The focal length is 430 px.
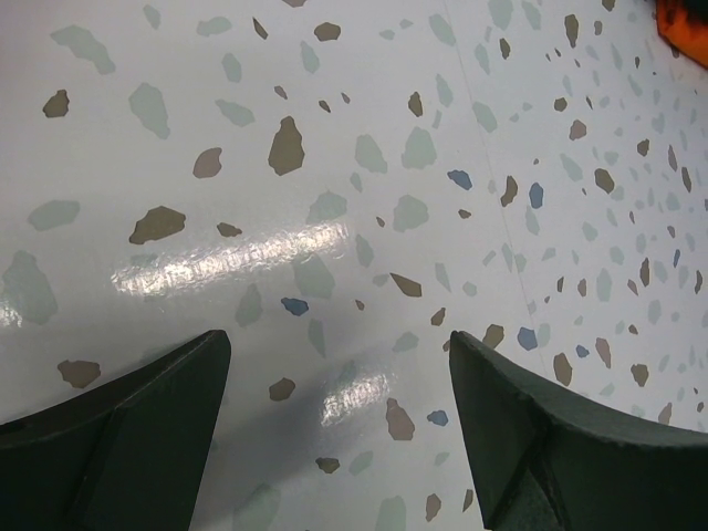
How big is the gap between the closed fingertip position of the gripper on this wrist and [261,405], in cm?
3.9

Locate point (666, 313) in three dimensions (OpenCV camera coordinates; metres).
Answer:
(0.214, 0.031, 0.299)

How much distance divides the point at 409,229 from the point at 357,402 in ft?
0.260

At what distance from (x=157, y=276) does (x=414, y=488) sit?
0.444 ft

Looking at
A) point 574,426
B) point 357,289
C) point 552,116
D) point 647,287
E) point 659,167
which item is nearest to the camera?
point 574,426

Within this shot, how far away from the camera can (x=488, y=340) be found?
214 mm

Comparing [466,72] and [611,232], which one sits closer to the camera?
[466,72]

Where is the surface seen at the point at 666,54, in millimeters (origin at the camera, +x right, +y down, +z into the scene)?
(245, -172, 342)

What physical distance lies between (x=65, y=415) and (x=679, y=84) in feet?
1.478

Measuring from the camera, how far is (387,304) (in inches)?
7.40

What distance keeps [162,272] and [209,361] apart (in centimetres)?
3.9

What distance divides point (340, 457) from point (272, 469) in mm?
27

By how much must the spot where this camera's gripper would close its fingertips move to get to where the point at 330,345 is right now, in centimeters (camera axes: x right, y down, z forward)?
(-0.4, 0.6, 2.4)

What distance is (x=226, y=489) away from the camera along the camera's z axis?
148mm

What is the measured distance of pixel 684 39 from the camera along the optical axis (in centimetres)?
33.8

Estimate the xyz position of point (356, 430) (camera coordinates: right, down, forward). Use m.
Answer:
(-0.002, 0.065, 0.174)

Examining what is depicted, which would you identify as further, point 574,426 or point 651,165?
point 651,165

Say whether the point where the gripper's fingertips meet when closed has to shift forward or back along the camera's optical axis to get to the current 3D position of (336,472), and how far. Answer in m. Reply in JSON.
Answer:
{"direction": "forward", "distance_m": 0.020}

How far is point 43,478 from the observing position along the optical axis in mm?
60

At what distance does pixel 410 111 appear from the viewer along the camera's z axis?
8.13 inches

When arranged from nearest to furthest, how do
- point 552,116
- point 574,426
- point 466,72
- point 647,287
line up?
point 574,426 → point 466,72 → point 552,116 → point 647,287

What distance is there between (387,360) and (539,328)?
0.099 meters

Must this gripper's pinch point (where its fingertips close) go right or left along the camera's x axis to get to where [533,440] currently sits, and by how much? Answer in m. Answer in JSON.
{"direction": "right", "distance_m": 0.040}

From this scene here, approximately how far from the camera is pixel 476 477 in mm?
117

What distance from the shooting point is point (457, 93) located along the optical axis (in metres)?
0.223

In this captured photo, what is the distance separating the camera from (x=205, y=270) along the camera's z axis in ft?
0.500

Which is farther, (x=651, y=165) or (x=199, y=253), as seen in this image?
(x=651, y=165)
